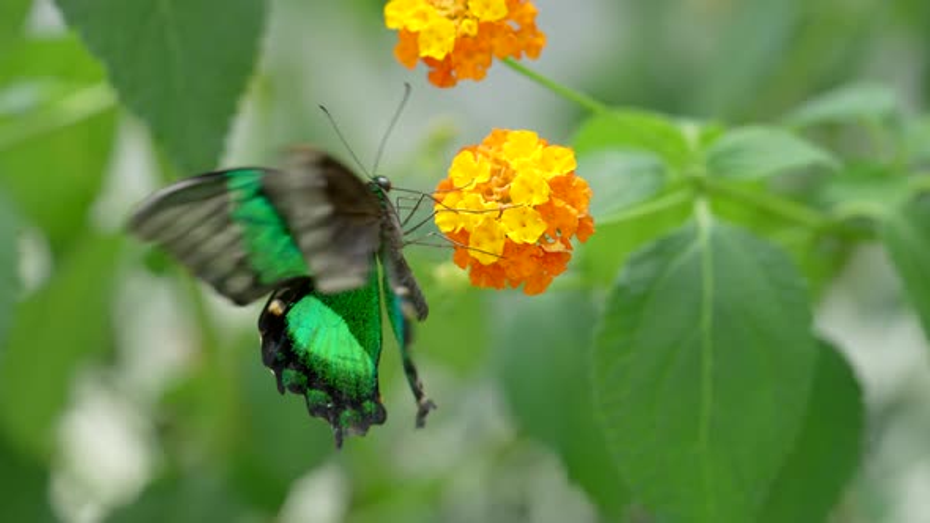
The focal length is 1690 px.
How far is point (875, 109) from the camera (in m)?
0.421
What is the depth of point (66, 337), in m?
0.501
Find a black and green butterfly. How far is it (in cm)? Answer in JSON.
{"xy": [303, 274], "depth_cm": 33.6}
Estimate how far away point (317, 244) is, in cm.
30.1
